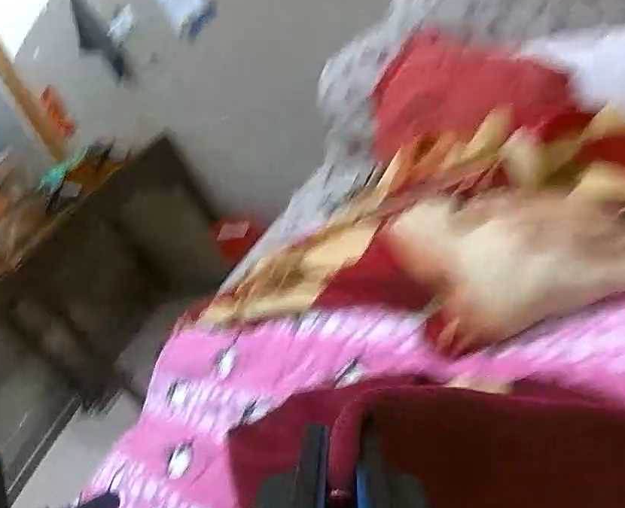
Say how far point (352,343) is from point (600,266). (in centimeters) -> around 23.7 centimeters
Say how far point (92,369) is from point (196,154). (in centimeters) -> around 123.9 centimeters
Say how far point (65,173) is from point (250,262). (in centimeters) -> around 126.6 centimeters
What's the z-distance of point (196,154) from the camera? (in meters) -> around 1.873 meters
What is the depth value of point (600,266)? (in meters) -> around 0.308 meters
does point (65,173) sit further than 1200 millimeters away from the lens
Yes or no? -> yes
